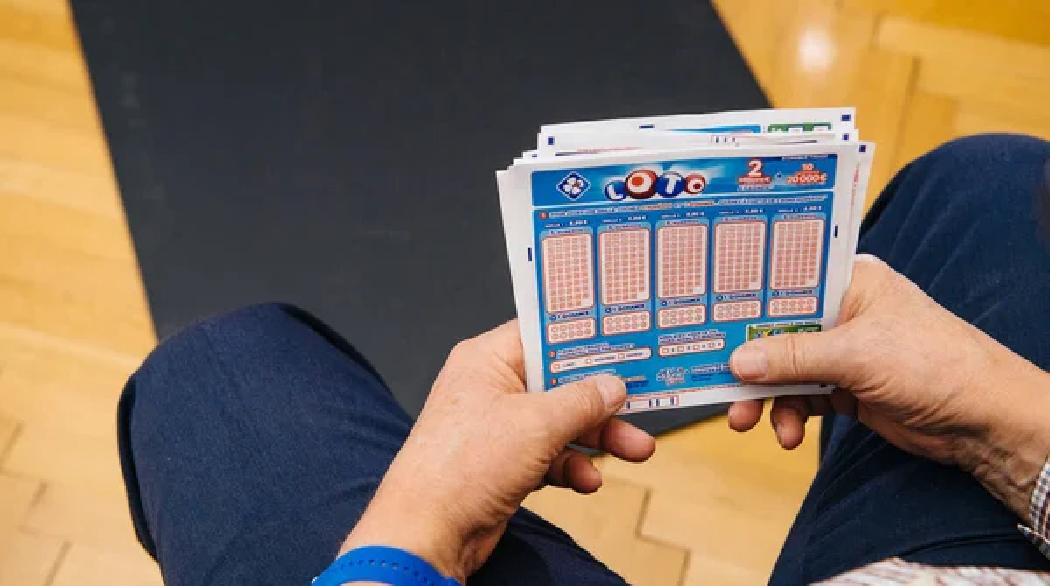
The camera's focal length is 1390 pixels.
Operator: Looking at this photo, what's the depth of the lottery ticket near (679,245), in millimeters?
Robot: around 738 mm
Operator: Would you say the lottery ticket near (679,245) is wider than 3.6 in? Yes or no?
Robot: yes
